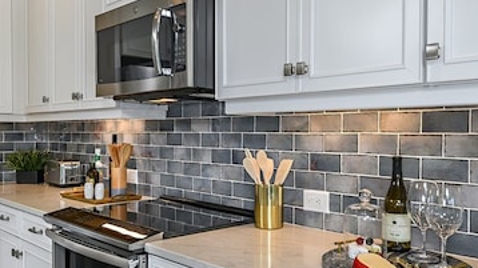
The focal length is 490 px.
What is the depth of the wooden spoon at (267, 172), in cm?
196.0
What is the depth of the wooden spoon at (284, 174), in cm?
195.0
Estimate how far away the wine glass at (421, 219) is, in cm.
142.5
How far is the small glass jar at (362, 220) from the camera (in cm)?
176.9
